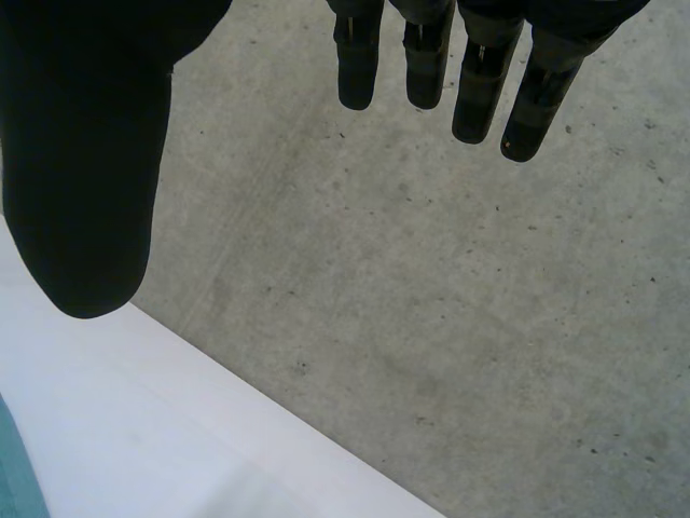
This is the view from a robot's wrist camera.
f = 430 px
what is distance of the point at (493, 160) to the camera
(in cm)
Close to 63.6 cm.

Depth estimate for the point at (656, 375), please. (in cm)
Its depth is about 60.1 cm.

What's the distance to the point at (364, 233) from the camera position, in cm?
It's roughly 67.0 cm from the lens.

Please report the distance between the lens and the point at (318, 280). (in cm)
That's 68.3 cm.

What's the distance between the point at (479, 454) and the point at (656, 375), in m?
The distance is about 0.277 m.

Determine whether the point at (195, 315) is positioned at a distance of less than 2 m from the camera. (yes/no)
Yes.

